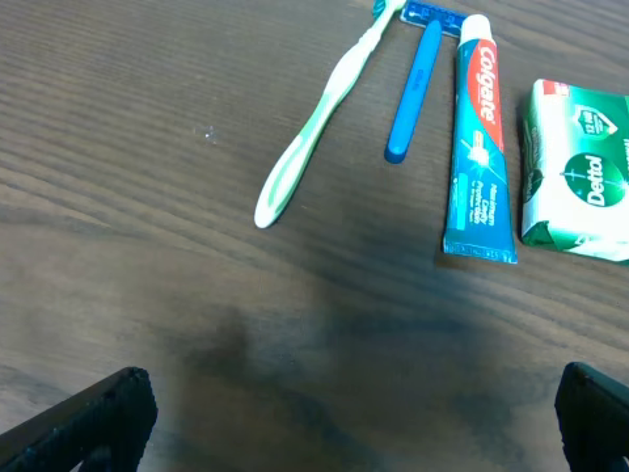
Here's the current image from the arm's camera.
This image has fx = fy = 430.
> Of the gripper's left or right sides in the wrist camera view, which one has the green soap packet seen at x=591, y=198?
right
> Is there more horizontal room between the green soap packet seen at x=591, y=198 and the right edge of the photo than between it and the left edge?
no
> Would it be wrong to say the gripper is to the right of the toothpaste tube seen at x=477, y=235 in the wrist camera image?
yes
